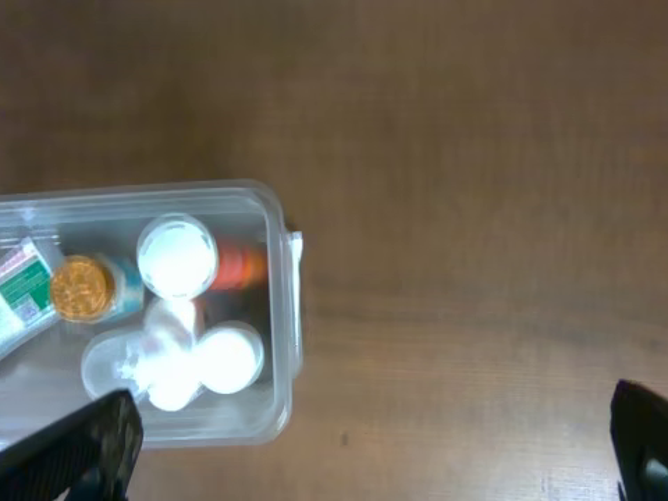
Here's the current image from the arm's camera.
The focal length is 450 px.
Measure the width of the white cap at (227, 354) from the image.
Approx. 3.3 cm
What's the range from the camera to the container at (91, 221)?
Approx. 34.7 cm
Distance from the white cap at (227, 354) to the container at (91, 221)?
Approx. 20.6 cm
